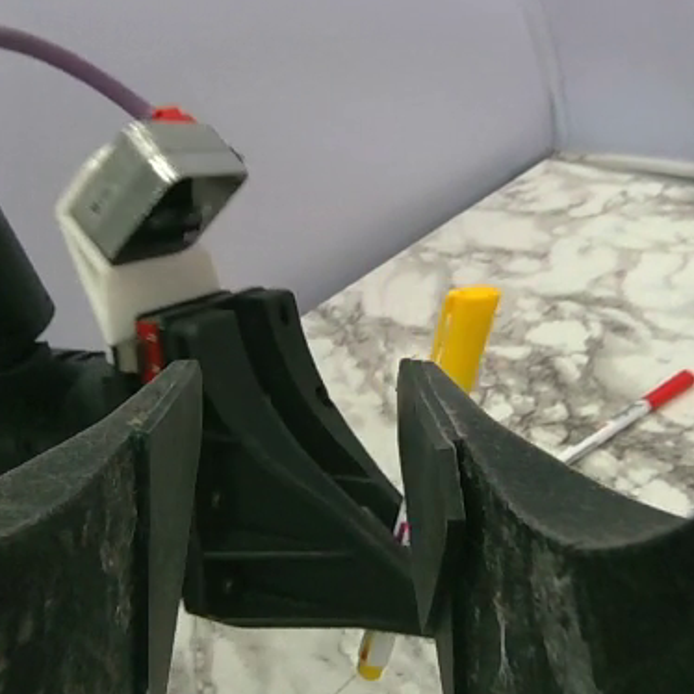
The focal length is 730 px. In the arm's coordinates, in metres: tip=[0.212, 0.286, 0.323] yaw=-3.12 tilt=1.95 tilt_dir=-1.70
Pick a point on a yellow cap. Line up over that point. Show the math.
Yellow cap: at (468, 308)
Going straight down, the gripper lands: below the picture
Gap right in the picture ~ 0.038 m
Gap up in the picture ~ 0.048 m
Picture right, in the arm's axes = (cos(yaw), sin(yaw)) = (cos(-3.12), sin(-3.12)) = (-1.000, -0.022)
Picture up, in the arm's axes = (-sin(yaw), cos(yaw)) = (0.022, -1.000)
Move = gap right * picture right + gap up * picture up = 0.038 * (-1.000, -0.022) + 0.048 * (0.022, -1.000) = (-0.037, -0.049) m
Target = tip + move = (0.212, 0.286) + (-0.037, -0.049) = (0.175, 0.237) m
Length of the move = sqrt((-0.037)**2 + (-0.049)**2) = 0.061 m
Lined up before moving (within 0.02 m)? 0.061 >= 0.02, so no
